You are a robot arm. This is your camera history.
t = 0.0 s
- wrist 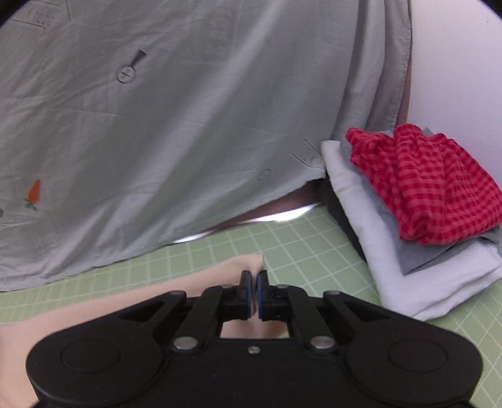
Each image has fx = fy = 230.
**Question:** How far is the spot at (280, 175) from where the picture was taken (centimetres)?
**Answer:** ~42.6 centimetres

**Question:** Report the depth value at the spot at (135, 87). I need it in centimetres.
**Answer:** ~26.0 centimetres

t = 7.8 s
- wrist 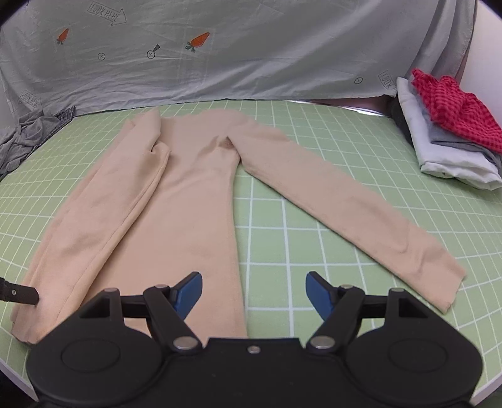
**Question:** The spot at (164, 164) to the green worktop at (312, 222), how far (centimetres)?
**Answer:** ~21.8 centimetres

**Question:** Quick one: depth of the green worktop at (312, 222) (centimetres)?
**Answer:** ~26.6 centimetres

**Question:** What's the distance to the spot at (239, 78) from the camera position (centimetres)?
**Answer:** ~54.2 centimetres

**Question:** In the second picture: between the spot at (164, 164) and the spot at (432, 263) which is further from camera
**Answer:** The spot at (164, 164)

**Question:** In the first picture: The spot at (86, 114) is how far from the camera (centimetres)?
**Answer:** ~25.1 centimetres

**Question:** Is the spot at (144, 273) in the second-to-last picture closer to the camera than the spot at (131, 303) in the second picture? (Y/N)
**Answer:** N

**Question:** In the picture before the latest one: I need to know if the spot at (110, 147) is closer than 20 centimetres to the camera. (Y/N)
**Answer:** N

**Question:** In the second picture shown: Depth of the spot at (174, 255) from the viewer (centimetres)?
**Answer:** ~22.1 centimetres

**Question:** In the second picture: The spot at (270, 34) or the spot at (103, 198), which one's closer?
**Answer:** The spot at (103, 198)

